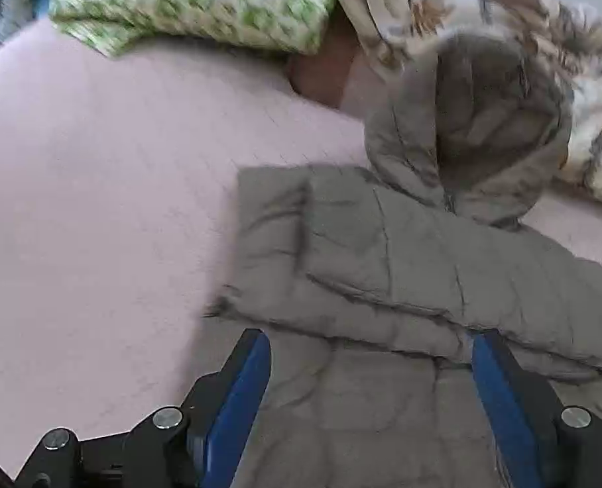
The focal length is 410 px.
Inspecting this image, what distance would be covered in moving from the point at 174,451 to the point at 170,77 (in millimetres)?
594

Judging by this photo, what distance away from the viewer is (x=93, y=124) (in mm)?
459

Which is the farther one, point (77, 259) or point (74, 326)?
point (77, 259)

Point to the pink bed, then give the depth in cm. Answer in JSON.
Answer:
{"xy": [44, 198], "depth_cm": 36.8}

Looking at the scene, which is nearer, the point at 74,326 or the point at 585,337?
the point at 74,326

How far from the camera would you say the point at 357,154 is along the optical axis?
586 millimetres

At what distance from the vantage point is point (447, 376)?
32.4cm

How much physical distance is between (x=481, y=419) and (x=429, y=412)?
50 millimetres

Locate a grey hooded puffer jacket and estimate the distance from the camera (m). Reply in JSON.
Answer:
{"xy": [416, 317], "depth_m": 0.331}

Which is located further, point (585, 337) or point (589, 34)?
point (589, 34)

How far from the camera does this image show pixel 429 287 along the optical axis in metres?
0.337

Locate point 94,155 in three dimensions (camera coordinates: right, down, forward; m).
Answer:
(-0.245, -0.098, 0.428)

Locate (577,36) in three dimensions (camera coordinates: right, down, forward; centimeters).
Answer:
(58.0, -45.8, 65.2)

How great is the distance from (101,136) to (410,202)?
37.5 centimetres

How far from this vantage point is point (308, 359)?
306 mm

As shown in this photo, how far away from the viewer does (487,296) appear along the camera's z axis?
34.9 centimetres

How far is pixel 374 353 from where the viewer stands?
1.055ft

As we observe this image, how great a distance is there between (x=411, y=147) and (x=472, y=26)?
1.133 ft

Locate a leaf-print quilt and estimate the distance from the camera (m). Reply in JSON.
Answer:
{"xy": [507, 7], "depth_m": 0.610}

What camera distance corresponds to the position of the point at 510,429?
7.5cm
